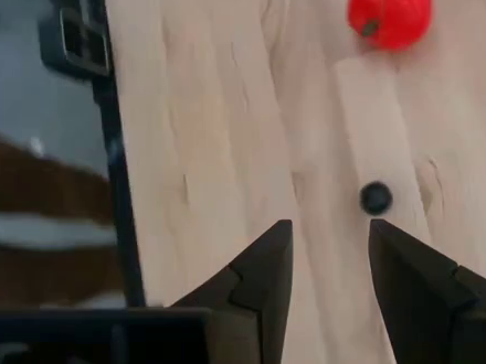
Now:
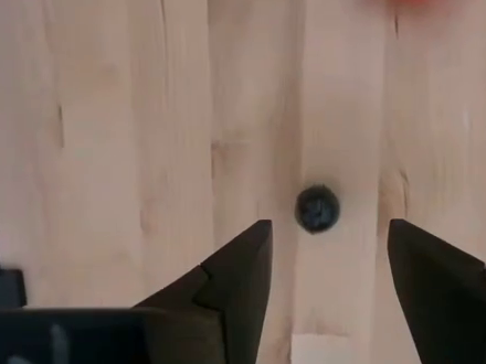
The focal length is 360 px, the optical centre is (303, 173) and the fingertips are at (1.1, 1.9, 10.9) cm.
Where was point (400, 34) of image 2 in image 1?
[402, 77]
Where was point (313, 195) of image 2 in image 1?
[370, 187]
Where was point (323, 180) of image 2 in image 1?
[376, 177]
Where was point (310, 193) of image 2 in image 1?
[368, 187]
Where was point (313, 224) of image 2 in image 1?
[375, 207]
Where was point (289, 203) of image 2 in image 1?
[355, 198]
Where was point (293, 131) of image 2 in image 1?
[346, 150]
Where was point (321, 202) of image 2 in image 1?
[377, 191]
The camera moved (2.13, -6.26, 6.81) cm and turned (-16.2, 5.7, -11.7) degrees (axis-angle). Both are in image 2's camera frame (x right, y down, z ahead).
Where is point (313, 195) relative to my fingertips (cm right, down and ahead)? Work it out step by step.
Same point in image 1: (370, 187)
Lens distortion: small
With the camera's turn undone = (370, 187) rotated by (16.2, -5.7, 11.7) degrees = (341, 95)
Parallax in y = 95 − 195 = -100 px
Pixels from centre = 95 − 173 = -78 px
Depth = (focal length × move down − pixels from centre × move ahead) / parallax = (360 × (-6.26) − (-78) × 6.81) / (-100) = (-2253.6 − (-531.18)) / (-100) = -1722.42 / (-100) = 17.2 cm
Right of the camera = (x − centre x) × depth / focal length = (313 − 303) × 17.2 / 360 = 0.5 cm
Down from the camera = (y − centre y) × depth / focal length = (195 − 173) × 17.2 / 360 = 1.1 cm
From the fingertips = (right, down, depth) − fingertips = (0.5, 1.1, 17.2) − (1.1, 1.9, 10.9) = (-0.6, -0.8, 6.3) cm
Between the fingers? no
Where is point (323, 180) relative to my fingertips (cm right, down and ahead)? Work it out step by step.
Same point in image 1: (376, 177)
Lens distortion: small
With the camera's turn undone = (376, 177) rotated by (16.2, -5.7, 11.7) degrees = (349, 86)
Parallax in y = 86 − 180 = -94 px
Pixels from centre = 86 − 173 = -87 px
Depth = (focal length × move down − pixels from centre × move ahead) / parallax = (360 × (-6.26) − (-87) × 6.81) / (-94) = (-2253.6 − (-592.47)) / (-94) = -1661.13 / (-94) = 17.7 cm
Right of the camera = (x − centre x) × depth / focal length = (323 − 303) × 17.7 / 360 = 1.0 cm
Down from the camera = (y − centre y) × depth / focal length = (180 − 173) × 17.7 / 360 = 0.3 cm
From the fingertips = (right, down, depth) − fingertips = (1.0, 0.3, 17.7) − (1.1, 1.9, 10.9) = (-0.1, -1.6, 6.8) cm
Between the fingers? no
